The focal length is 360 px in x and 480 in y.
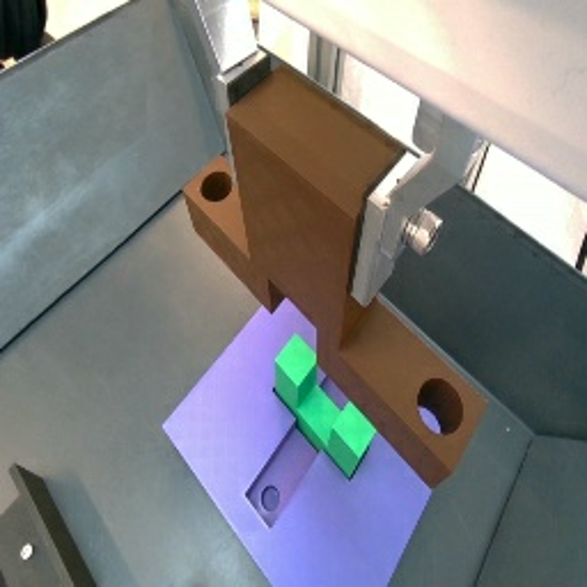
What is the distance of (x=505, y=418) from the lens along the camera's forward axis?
423 millimetres

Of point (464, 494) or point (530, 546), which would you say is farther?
point (464, 494)

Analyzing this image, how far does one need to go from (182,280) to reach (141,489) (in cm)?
20.7

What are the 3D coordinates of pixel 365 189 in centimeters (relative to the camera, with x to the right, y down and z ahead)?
(2.5, -2.4, 11.2)

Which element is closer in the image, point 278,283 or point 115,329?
point 278,283

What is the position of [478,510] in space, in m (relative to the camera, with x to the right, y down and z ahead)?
(0.206, 0.176, 0.383)

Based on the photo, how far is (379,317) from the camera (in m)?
0.176

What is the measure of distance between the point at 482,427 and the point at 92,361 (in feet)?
1.576

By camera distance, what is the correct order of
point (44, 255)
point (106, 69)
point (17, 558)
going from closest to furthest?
point (17, 558)
point (44, 255)
point (106, 69)

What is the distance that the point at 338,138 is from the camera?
12.2cm

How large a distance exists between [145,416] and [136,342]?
7.7 centimetres

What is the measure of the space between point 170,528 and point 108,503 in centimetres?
7.2

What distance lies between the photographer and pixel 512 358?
1.316ft

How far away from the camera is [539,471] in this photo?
378 millimetres

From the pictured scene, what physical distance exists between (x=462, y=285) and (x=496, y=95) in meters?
0.389

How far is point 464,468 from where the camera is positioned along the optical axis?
1.312 feet

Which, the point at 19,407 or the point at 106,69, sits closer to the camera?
the point at 19,407

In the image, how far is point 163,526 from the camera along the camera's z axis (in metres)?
0.375

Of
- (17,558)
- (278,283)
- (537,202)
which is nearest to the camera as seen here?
(278,283)

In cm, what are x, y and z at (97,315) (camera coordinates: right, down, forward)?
(-25.3, 2.2, 47.5)

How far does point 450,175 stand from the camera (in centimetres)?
9.5

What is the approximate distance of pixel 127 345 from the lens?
0.459 m

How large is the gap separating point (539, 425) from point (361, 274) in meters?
0.404
